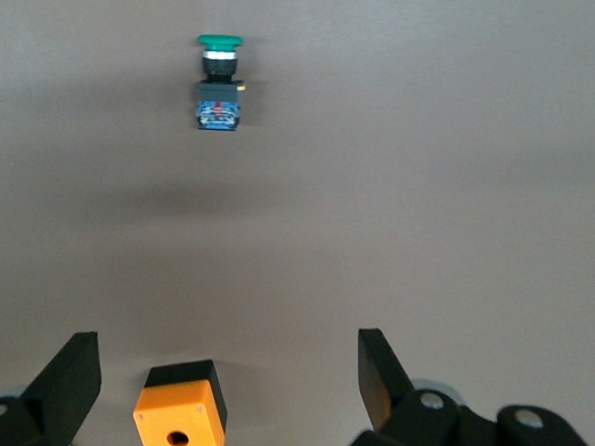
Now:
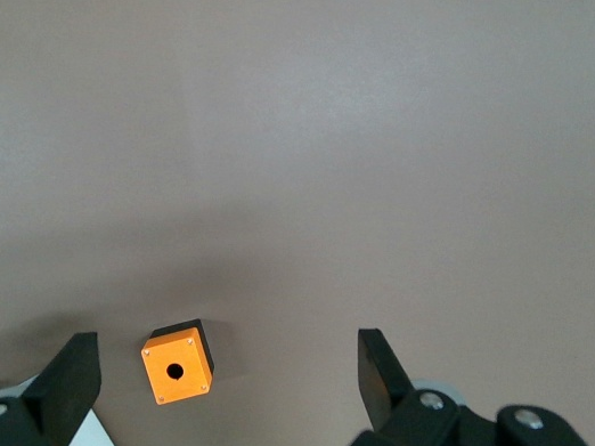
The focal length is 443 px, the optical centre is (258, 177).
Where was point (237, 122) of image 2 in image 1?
[286, 105]
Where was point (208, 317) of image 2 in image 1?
[221, 358]
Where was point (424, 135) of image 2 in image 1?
[568, 147]
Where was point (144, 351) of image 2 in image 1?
[137, 413]
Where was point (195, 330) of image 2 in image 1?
[206, 383]
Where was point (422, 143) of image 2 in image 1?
[561, 158]
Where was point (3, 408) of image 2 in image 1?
on the gripper
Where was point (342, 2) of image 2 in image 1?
out of view
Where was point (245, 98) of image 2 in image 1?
[302, 69]
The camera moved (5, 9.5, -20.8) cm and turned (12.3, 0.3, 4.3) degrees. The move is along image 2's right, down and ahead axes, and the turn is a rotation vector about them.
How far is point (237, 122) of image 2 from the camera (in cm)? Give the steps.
Match in image 1: (286, 105)
Lens distortion: small
With the camera's turn undone = (286, 105) rotated by (-12.3, -0.3, -4.3) degrees = (281, 199)
Disparity in y = 199 − 122 = 77 px
Pixels from centre = 199 − 177 = 22 px
Depth = (focal length × move down − pixels from centre × move ahead) ÷ disparity = (443 × 9.5 − 22 × (-20.8)) ÷ 77 = (4208.5 − (-457.6)) ÷ 77 = 4666.1 ÷ 77 = 60.6 cm
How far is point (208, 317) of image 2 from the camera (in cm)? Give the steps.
Match in image 1: (221, 358)
Lens distortion: small
With the camera's turn undone = (221, 358) rotated by (-12.3, -0.3, -4.3) degrees = (233, 485)
Disparity in y = 485 − 317 = 168 px
Pixels from centre = 485 − 177 = 308 px
Depth = (focal length × move down − pixels from centre × move ahead) ÷ disparity = (443 × 9.5 − 308 × (-20.8)) ÷ 168 = (4208.5 − (-6406.4)) ÷ 168 = 10614.9 ÷ 168 = 63.2 cm
